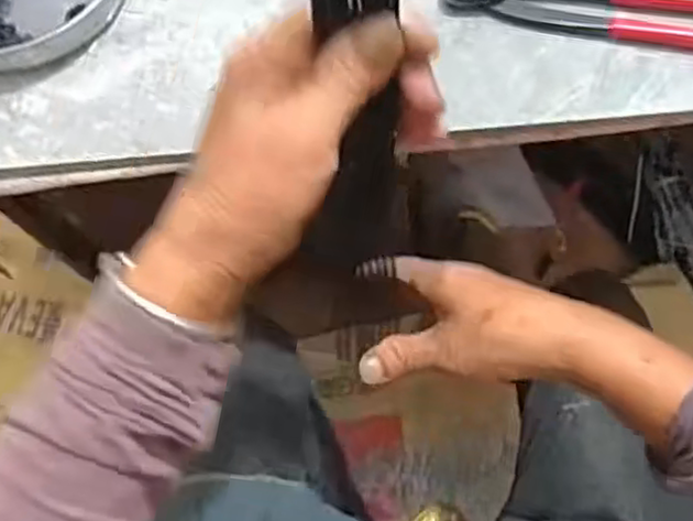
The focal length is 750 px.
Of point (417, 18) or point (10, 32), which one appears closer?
point (417, 18)

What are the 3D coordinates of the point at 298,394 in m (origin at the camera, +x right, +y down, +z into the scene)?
(-0.036, 0.105, 0.637)

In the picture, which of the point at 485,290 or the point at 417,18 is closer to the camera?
the point at 417,18

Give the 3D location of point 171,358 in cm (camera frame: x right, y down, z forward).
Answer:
(-6.7, 3.6, 30.5)

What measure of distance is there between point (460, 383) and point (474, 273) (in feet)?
2.374

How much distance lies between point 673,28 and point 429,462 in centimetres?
83.3

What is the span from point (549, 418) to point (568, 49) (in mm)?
310

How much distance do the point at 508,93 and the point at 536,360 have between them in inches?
6.02

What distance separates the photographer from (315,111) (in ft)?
0.930

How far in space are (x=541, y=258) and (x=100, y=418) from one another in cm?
101.2

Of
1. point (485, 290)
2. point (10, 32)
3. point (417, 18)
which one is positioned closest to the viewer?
point (417, 18)

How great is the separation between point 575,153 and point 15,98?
1003mm

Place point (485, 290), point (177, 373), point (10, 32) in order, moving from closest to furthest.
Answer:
1. point (177, 373)
2. point (485, 290)
3. point (10, 32)

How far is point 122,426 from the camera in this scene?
297 millimetres

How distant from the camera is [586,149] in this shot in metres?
1.244

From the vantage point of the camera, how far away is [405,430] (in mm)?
1161

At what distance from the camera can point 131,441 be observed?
0.974ft

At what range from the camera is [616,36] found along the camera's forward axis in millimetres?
426

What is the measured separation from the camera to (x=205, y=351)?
314 mm

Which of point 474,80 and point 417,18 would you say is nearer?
point 417,18

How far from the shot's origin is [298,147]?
11.23 inches

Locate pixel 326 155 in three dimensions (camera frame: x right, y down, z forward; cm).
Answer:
(-0.7, -4.2, 29.0)

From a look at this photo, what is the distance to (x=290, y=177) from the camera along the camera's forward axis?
0.288 meters
